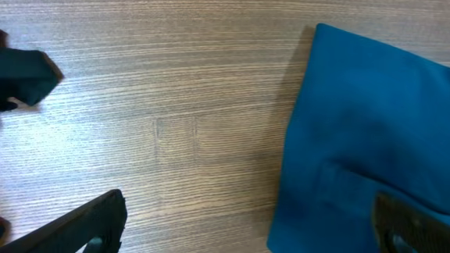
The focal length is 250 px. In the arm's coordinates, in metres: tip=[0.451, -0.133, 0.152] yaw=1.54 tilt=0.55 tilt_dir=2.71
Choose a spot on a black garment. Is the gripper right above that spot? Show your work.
Black garment: at (28, 76)
Where the gripper would land: (211, 153)
Offset right in the picture ≈ -0.151 m
Offset up in the picture ≈ 0.065 m
Picture right, in the arm's axes = (cos(yaw), sin(yaw)) = (cos(1.54), sin(1.54)) = (0.031, 1.000)
Picture up, in the arm's axes = (-sin(yaw), cos(yaw)) = (-1.000, 0.031)
Move = offset right * picture right + offset up * picture up = -0.151 * (0.031, 1.000) + 0.065 * (-1.000, 0.031) = (-0.070, -0.149) m
Goal = tip + move = (0.451, -0.133) + (-0.070, -0.149) = (0.381, -0.282) m
Length of the move = sqrt((-0.070)^2 + (-0.149)^2) = 0.165 m
Lined up (within 0.02 m)? 0.165 >= 0.02, so no
